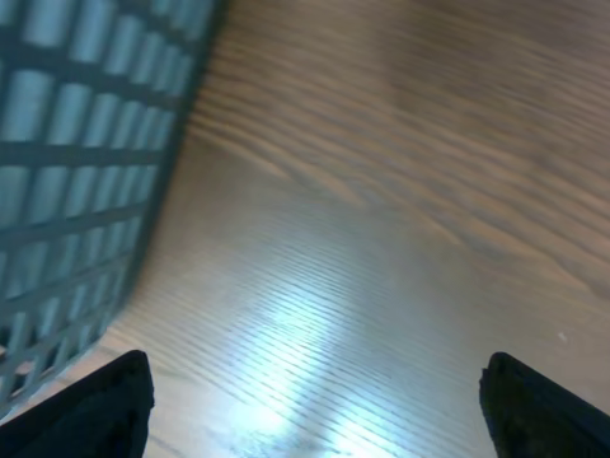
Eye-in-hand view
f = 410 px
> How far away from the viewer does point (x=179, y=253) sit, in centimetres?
approx. 33.0 centimetres
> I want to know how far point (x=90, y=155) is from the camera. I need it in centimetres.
approx. 20.0 centimetres
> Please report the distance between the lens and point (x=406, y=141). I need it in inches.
approx. 11.3 inches
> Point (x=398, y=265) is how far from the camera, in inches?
approx. 11.7 inches
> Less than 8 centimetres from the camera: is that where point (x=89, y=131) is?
nope
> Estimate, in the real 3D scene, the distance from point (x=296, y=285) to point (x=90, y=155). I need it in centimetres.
approx. 16.9 centimetres
